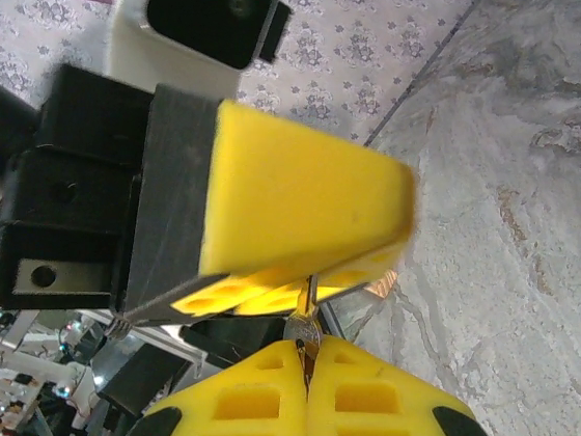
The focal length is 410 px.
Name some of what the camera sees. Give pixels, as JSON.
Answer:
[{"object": "key", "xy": [305, 327]}]

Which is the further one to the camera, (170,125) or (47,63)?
(47,63)

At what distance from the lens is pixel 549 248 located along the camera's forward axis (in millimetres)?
295

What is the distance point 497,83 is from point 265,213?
0.478 meters

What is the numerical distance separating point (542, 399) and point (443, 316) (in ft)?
0.347

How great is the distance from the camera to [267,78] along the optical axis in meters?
0.637

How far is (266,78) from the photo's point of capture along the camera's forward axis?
63.7 cm

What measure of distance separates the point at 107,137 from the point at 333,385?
0.288 ft

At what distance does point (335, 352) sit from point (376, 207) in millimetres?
32

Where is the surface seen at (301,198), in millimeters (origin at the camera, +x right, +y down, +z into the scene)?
(2, -4, 74)

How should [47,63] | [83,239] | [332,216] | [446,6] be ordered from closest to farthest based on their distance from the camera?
[332,216] < [83,239] < [47,63] < [446,6]

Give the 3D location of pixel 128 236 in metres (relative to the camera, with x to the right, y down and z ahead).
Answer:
(-0.047, 0.005, 0.118)

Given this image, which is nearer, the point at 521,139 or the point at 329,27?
the point at 521,139

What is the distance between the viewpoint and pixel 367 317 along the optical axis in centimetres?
43.0

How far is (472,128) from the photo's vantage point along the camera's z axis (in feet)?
1.473

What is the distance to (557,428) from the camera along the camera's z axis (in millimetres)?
232

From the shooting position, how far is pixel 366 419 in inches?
2.39

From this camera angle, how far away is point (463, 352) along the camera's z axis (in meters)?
0.311
